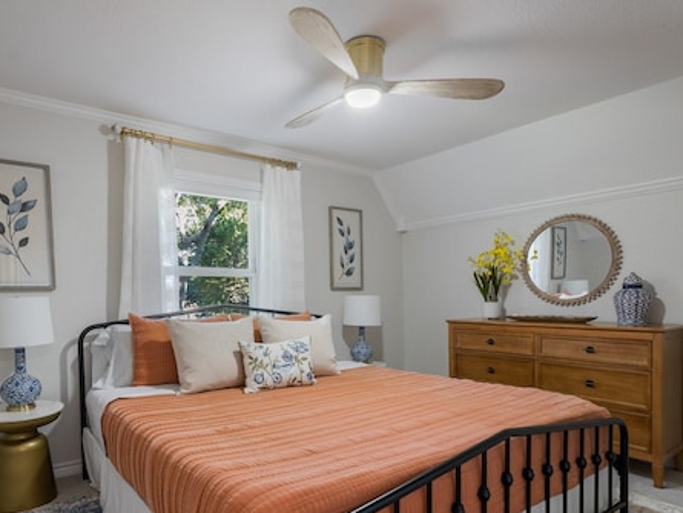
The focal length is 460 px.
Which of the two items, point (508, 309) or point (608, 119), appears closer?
point (608, 119)

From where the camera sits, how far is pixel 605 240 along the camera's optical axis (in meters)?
3.71

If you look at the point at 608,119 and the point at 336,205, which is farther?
the point at 336,205

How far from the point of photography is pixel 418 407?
2153 millimetres

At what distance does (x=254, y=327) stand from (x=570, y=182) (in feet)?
8.98

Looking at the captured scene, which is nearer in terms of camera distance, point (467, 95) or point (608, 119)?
point (467, 95)

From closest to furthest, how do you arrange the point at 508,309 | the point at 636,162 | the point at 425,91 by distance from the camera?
the point at 425,91, the point at 636,162, the point at 508,309

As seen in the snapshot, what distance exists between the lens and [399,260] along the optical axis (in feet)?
16.9

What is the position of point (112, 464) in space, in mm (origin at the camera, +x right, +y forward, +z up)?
(-1148, 2148, -1042)

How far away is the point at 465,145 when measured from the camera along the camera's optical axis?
412 centimetres

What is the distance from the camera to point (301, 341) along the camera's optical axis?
2.85 m

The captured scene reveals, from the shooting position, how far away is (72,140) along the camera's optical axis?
296cm

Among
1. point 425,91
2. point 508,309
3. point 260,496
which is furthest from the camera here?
point 508,309

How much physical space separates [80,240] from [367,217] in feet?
9.27

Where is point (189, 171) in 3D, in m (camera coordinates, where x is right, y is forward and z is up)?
(-1.21, 3.50, 0.67)

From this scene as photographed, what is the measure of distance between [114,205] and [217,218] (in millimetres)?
864

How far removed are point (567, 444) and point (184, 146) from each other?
10.1 ft

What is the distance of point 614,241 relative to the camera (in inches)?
144

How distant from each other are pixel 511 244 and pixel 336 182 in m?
1.72

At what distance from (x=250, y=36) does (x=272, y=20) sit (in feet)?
0.57

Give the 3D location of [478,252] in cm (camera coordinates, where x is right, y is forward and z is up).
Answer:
(127, 451, 3)

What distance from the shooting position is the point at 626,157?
349 centimetres

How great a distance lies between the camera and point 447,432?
5.86 ft
